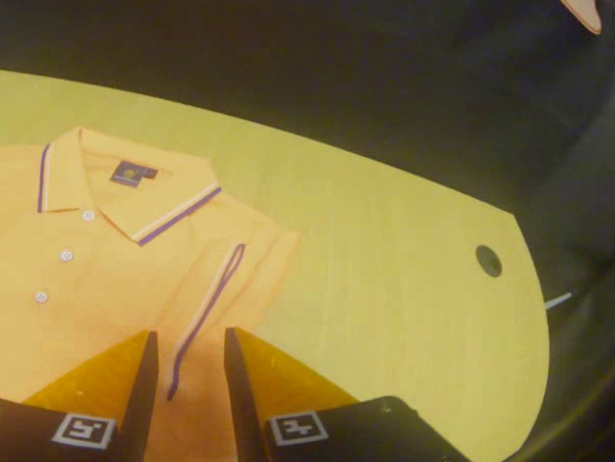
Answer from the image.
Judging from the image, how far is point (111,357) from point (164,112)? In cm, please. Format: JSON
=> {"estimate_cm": 38.4}
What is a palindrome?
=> It is a word or phrase that reads the same forwards and backwards, such as "level".
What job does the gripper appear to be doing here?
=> It seems to be handling a shirt, perhaps to fold it.
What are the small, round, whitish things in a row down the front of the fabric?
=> Shirt buttons
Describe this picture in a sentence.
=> A two-fingered gripper with square black-and-white markers is held over a yellow-orange polo shirt lying on a light surface with a rounded end, with dark material around it.
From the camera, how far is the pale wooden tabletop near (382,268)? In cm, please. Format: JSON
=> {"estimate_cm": 33.3}
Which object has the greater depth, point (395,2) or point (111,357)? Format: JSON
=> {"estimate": "point (395,2)"}
